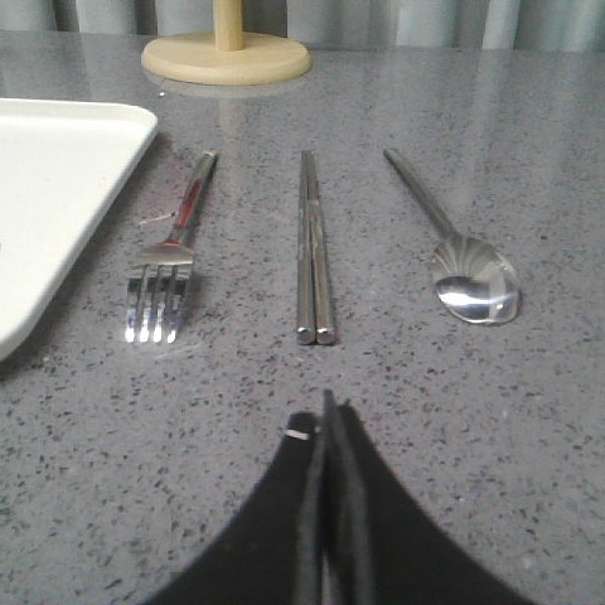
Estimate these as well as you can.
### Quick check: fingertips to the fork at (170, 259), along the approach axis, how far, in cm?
13.9 cm more.

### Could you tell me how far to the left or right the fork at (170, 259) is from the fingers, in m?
Maybe 0.062 m left.

